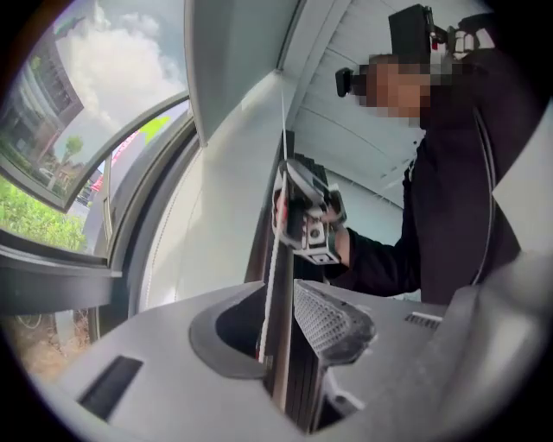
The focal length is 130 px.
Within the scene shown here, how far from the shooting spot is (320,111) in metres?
1.26

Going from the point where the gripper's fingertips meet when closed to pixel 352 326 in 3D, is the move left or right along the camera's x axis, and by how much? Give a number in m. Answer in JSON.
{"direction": "right", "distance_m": 0.030}

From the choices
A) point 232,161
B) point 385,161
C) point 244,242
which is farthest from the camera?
point 385,161

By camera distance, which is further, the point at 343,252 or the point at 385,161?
the point at 385,161

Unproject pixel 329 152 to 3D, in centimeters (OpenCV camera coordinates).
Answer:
(77.2, -101.4, 174.1)

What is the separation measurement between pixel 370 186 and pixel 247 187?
2573 mm

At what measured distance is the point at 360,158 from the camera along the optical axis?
1690 millimetres

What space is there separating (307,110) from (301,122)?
174mm

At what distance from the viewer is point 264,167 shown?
387mm

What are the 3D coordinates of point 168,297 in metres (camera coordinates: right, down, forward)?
(-0.244, 0.172, 0.213)

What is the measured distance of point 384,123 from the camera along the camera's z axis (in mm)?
1132

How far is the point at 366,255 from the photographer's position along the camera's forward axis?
0.786 ft

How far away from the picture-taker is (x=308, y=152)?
1.81m

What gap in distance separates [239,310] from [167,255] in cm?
28.4

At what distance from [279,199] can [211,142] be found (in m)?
0.36

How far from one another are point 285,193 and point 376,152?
218.0 centimetres

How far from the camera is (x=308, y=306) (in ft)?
0.29

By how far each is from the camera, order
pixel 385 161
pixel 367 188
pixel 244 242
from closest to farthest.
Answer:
pixel 244 242 → pixel 385 161 → pixel 367 188

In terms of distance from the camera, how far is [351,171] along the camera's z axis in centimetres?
193.4

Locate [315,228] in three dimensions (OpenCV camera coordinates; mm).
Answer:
(65, 14, 216)

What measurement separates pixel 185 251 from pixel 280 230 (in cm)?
22.9

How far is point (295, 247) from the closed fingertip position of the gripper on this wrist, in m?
0.12

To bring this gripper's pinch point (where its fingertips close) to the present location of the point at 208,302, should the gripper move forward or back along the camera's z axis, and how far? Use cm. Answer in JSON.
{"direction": "back", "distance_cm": 3.9}

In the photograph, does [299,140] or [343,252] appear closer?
[343,252]

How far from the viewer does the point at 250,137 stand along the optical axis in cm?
41.8

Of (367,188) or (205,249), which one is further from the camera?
(367,188)

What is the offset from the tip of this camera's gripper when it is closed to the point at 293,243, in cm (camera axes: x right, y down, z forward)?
(1.8, -1.3, 10.8)
